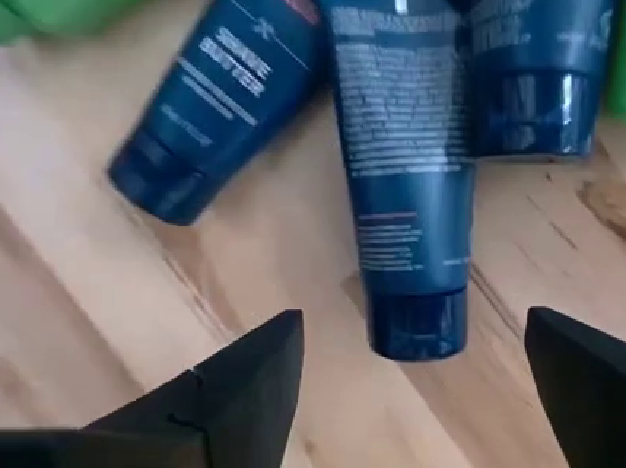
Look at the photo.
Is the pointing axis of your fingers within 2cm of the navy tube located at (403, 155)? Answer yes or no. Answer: No
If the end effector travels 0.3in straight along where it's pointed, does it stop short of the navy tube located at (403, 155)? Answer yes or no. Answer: Yes
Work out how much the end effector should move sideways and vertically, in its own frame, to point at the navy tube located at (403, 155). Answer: Left 0.5cm, up 3.6cm
